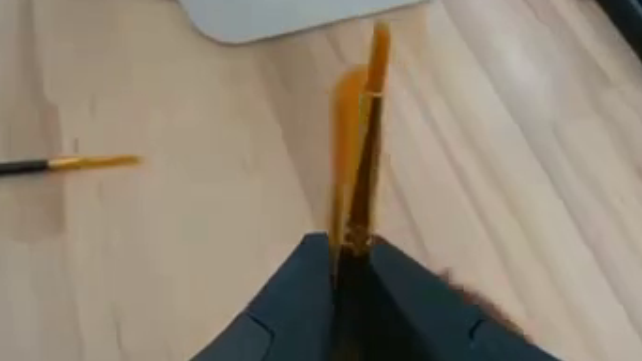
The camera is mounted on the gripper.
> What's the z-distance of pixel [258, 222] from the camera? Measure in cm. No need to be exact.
29cm.
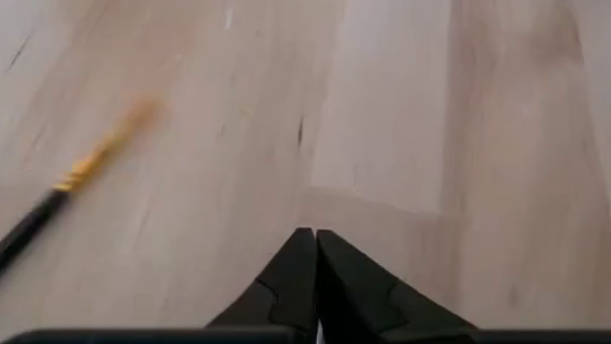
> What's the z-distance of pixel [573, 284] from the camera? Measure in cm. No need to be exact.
11cm.
